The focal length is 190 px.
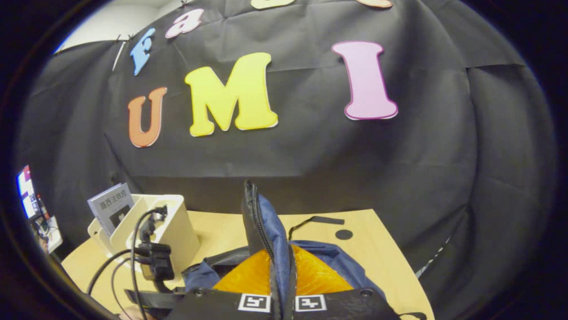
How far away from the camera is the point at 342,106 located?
0.513 meters

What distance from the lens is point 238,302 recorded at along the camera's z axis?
0.180 ft

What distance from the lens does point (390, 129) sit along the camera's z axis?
0.498 meters

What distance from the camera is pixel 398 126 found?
1.606 feet

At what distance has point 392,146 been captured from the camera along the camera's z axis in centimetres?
51.2

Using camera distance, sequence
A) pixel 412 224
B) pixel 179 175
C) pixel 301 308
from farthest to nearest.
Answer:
pixel 179 175 → pixel 412 224 → pixel 301 308

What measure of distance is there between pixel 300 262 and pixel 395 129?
0.544 m

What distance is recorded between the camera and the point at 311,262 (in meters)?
0.104

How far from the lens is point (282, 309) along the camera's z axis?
0.191ft

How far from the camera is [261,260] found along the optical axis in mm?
106

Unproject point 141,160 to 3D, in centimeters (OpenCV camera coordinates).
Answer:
(-72.3, -2.3, 74.2)

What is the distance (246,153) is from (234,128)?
0.108 meters

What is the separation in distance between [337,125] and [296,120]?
0.402 ft

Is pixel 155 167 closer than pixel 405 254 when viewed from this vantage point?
No

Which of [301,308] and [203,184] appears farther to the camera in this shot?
[203,184]

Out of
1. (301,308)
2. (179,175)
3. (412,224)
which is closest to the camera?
(301,308)

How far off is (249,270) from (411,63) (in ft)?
2.300

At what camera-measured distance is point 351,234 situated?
1.645 feet

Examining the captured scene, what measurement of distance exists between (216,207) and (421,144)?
0.799m

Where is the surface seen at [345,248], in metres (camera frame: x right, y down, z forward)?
(0.175, 0.274, 0.444)

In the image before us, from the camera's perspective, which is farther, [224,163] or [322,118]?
[224,163]

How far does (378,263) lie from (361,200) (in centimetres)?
27.9

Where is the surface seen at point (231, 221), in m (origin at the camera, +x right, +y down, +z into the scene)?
(-0.194, 0.253, 0.634)
